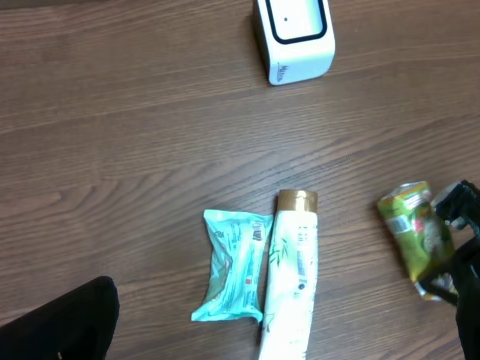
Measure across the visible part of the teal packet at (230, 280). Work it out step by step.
Actual size ≈ 12.0 cm
Edges: (226, 319), (238, 212)
Size in pixels = √((238 - 226)² + (319 - 212)²) = 108 px
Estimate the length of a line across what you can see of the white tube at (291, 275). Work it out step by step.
Actual size ≈ 5.5 cm
Edges: (268, 273), (316, 278)
Size in pixels = √((316 - 268)² + (278 - 273)²) = 48 px
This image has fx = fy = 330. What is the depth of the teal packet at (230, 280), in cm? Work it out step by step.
Distance from the camera = focal length × actual size / size in pixels = 330 × 12.0 / 108 = 36.7 cm
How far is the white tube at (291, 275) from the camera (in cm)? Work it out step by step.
Distance from the camera = focal length × actual size / size in pixels = 330 × 5.5 / 48 = 37.8 cm
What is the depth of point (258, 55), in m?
0.46
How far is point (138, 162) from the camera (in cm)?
40.8
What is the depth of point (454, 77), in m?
0.50
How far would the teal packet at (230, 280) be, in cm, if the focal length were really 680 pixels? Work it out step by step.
Distance from the camera = focal length × actual size / size in pixels = 680 × 12.0 / 108 = 75.6 cm
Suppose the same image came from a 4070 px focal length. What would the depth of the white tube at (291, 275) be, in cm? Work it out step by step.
Distance from the camera = focal length × actual size / size in pixels = 4070 × 5.5 / 48 = 466.4 cm
